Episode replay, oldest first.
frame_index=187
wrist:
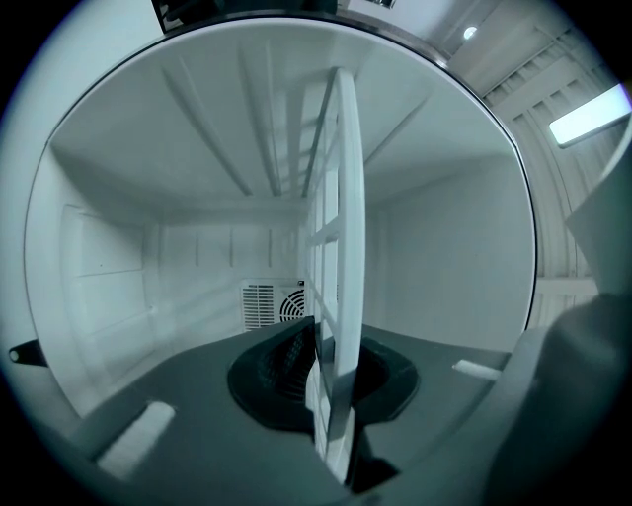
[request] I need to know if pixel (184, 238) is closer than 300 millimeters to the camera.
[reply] Yes.
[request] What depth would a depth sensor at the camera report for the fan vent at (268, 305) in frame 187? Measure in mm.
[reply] 203 millimeters.
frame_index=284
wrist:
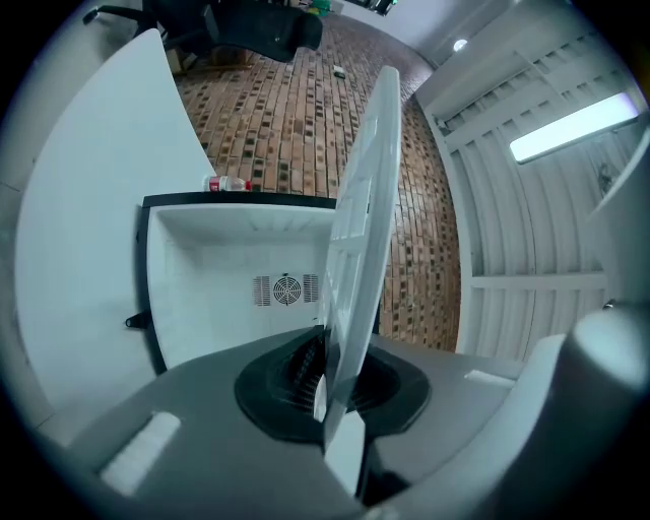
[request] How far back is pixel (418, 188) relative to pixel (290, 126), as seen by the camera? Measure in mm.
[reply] 277 millimeters.
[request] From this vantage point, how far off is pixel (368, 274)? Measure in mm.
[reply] 61 millimeters.
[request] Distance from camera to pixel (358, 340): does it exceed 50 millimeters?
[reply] Yes.
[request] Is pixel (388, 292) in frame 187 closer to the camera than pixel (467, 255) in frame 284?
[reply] Yes.
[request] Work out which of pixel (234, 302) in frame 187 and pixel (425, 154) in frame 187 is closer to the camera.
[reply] Pixel (425, 154) in frame 187.
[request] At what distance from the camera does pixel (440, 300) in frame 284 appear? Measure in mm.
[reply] 949 millimeters.
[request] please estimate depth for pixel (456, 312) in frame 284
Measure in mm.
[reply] 1033 millimeters.
